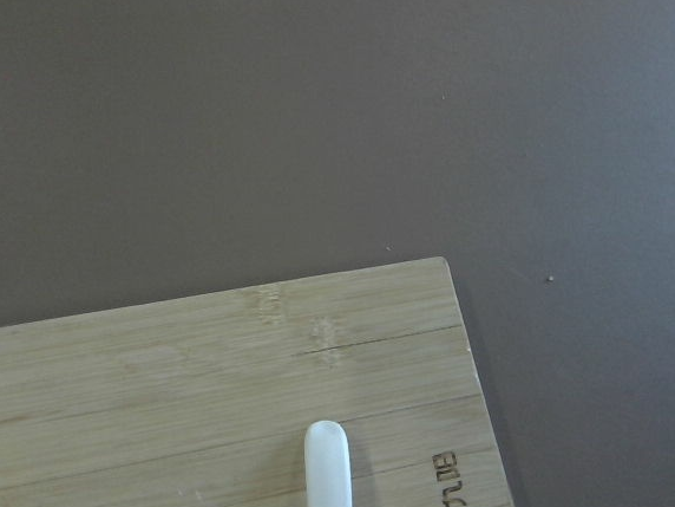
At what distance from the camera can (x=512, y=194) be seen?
267 mm

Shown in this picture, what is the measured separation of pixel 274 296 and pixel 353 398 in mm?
53

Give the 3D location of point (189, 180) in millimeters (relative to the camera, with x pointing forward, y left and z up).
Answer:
(256, 69, 34)

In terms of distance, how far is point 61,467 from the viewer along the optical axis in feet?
0.660

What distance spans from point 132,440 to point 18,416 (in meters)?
0.044

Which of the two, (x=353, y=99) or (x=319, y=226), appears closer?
(x=319, y=226)

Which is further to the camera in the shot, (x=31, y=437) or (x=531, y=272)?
(x=531, y=272)

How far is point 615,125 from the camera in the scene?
11.20 inches

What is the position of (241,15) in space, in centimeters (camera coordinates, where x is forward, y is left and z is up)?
(28.8, 5.0, 12.5)

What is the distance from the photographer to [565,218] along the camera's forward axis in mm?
265

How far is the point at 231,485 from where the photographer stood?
20.4 centimetres

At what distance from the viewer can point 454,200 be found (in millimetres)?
263

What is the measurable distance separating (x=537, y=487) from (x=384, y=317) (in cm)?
9.3

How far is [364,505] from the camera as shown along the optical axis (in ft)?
0.671

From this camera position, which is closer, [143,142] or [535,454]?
[535,454]

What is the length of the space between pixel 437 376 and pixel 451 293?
36mm

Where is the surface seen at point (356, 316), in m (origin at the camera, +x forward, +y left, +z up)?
(0.228, -0.008, -0.026)

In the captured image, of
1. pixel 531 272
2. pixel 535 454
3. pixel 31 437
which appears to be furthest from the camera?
pixel 531 272

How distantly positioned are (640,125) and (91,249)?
10.92 inches

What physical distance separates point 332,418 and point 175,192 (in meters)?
0.125

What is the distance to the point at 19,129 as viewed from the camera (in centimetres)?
25.8

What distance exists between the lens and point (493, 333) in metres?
0.242

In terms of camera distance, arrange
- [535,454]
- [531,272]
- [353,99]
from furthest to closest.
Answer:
[353,99] → [531,272] → [535,454]
